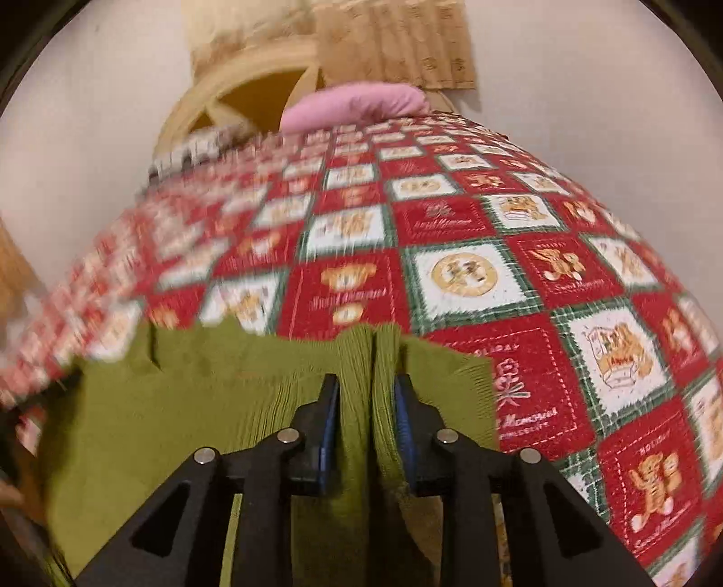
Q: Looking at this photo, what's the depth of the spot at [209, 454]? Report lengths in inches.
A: 2.5 inches
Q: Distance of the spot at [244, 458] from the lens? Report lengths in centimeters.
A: 7.0 centimeters
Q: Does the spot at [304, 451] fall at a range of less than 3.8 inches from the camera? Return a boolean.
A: true
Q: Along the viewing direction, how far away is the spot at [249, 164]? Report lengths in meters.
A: 0.662 meters
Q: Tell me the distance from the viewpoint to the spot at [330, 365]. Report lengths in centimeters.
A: 15.1 centimeters
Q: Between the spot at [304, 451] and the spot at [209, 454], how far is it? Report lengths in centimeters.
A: 2.9 centimeters
